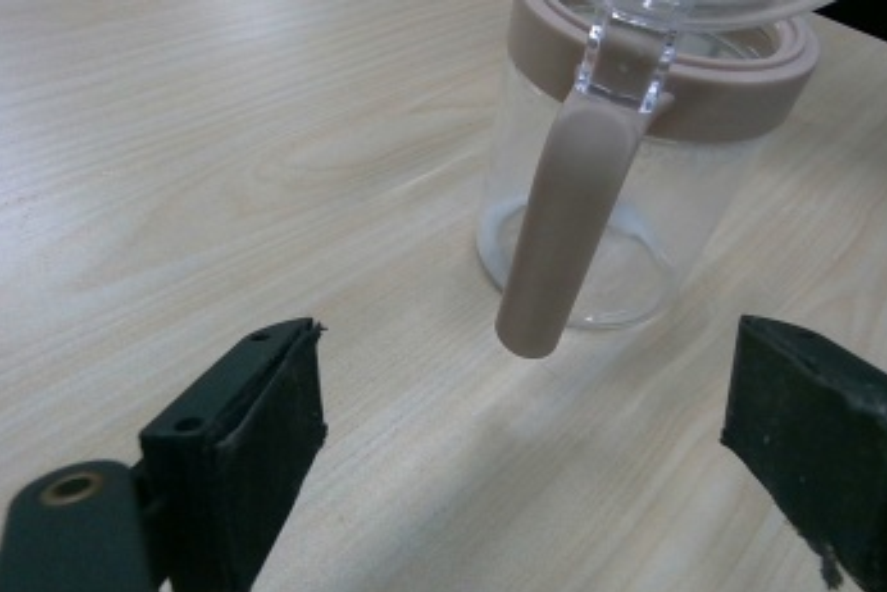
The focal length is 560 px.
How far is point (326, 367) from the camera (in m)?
0.166
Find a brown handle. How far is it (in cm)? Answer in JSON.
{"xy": [593, 142], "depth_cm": 10.8}
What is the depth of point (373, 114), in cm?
25.7
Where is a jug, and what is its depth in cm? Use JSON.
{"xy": [665, 62], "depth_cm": 10.4}
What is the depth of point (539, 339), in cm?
14.2
